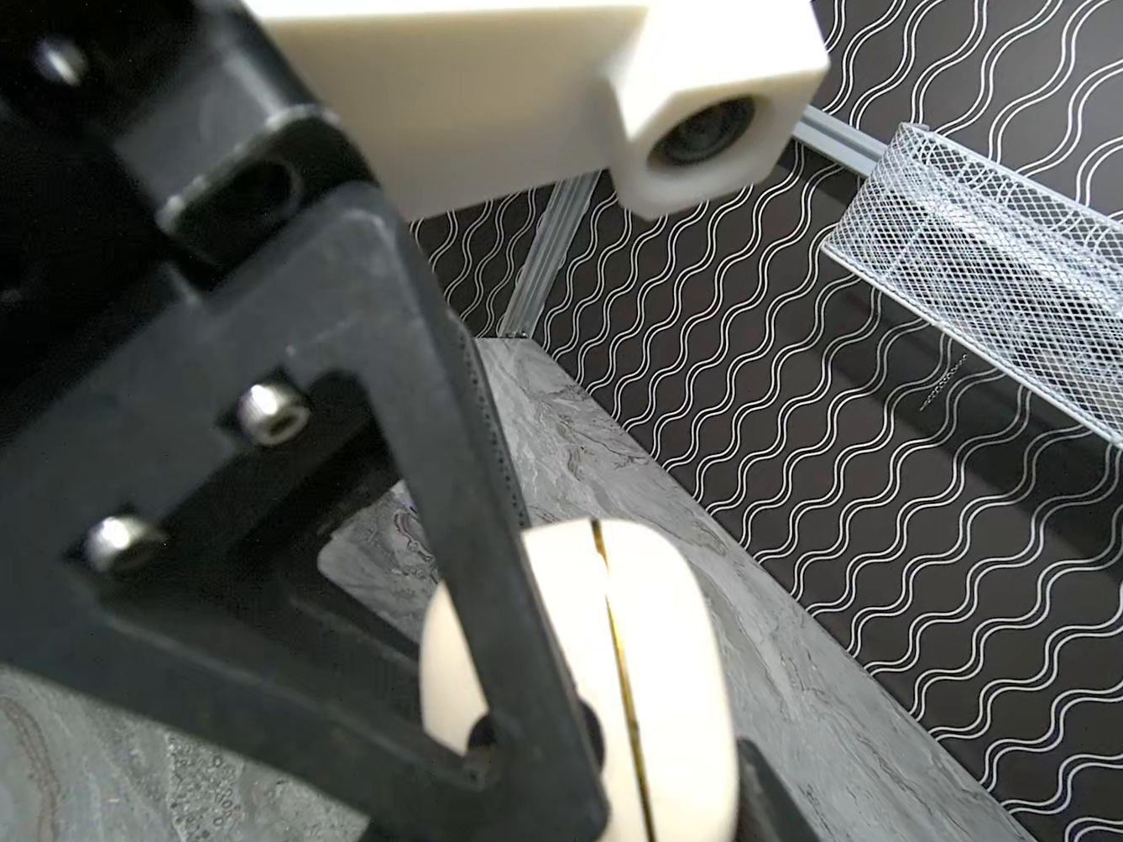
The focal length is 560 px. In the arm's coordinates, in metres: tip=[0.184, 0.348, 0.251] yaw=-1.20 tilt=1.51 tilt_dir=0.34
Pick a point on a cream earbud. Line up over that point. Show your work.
Cream earbud: pixel (608, 554)
Spot straight below the gripper: (590, 778)
Error right in the picture ≈ -0.015 m (as if seen from straight overhead; perspective puts the point's pixel right of the landing spot)
Error up in the picture ≈ 0.008 m
Picture right, in the arm's axes = (cos(yaw), sin(yaw)) = (cos(-1.20), sin(-1.20)) = (0.362, -0.932)
Picture up, in the arm's axes = (-sin(yaw), cos(yaw)) = (0.932, 0.362)
Move = error right × picture right + error up × picture up = -0.015 × (0.362, -0.932) + 0.008 × (0.932, 0.362) = (0.002, 0.017) m
Goal = tip + move = (0.184, 0.348) + (0.002, 0.017) = (0.186, 0.365) m
Length of the move = √(0.002² + 0.017²) = 0.017 m
Lined up before moving (within 0.02 m)? 0.017 < 0.02, so yes
